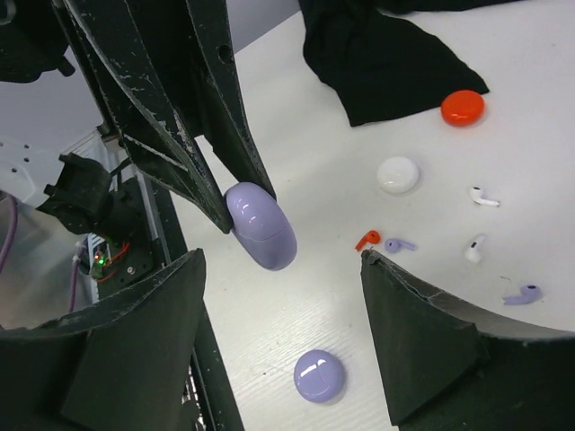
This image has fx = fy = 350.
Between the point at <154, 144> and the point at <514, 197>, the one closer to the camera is the point at <154, 144>.
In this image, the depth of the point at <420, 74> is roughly 0.477 m.
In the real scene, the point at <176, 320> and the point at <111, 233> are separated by 0.458 m, point to point.
